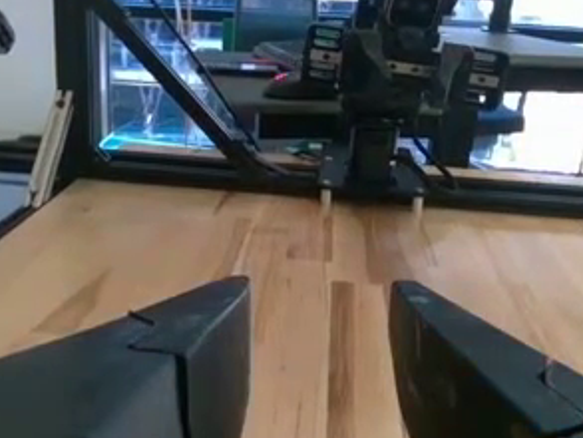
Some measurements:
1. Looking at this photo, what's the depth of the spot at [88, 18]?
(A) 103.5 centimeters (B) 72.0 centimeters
(B) 72.0 centimeters
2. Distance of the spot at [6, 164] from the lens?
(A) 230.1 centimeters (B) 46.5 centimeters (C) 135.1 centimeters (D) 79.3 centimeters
(D) 79.3 centimeters
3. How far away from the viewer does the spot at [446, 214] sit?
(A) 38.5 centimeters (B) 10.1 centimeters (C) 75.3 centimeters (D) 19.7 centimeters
(C) 75.3 centimeters
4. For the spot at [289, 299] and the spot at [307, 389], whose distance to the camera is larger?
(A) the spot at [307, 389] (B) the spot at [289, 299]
(B) the spot at [289, 299]
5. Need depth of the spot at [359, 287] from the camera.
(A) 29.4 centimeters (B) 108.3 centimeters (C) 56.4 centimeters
(C) 56.4 centimeters
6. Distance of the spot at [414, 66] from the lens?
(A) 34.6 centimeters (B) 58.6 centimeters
(B) 58.6 centimeters
